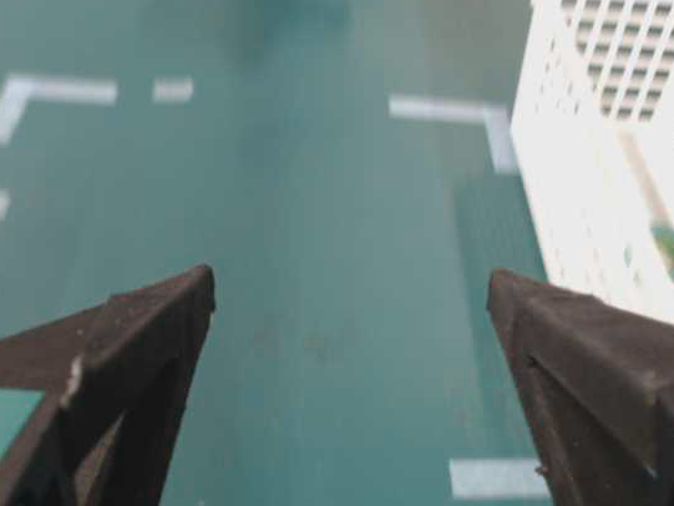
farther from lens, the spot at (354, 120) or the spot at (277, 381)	spot at (354, 120)
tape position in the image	(496, 479)
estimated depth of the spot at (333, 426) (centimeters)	39.3
